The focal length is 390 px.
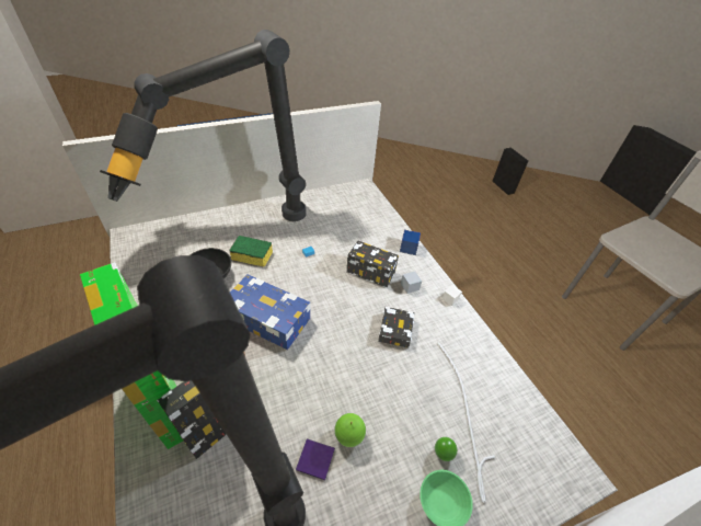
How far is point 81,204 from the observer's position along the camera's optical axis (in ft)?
7.983

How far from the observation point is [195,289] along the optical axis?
225mm

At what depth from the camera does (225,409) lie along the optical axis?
0.299 metres

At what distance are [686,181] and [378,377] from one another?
198.3 cm

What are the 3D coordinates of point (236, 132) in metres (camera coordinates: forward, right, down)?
(1.098, -0.321, -0.367)

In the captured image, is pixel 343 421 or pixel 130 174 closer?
pixel 343 421

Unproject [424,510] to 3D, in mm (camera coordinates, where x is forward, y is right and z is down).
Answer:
(669, 126, 422)

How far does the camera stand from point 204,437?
2.308ft

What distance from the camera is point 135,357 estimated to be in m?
0.215

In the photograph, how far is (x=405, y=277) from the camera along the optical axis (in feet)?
3.369

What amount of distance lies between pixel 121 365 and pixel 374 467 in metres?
0.639

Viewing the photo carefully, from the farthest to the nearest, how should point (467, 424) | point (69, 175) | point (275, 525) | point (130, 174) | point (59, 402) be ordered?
point (69, 175)
point (130, 174)
point (467, 424)
point (275, 525)
point (59, 402)

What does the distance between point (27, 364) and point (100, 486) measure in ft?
5.496

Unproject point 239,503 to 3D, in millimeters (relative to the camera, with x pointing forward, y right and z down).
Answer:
(681, -193, 418)

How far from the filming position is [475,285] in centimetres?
229.7

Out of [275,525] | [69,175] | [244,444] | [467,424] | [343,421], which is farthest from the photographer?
[69,175]

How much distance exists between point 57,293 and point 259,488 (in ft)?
6.979

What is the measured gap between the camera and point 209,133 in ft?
3.512

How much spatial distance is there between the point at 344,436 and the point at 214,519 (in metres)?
0.255

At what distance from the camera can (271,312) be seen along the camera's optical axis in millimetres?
890

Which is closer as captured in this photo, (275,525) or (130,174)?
(275,525)

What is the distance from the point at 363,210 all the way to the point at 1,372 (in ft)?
3.661
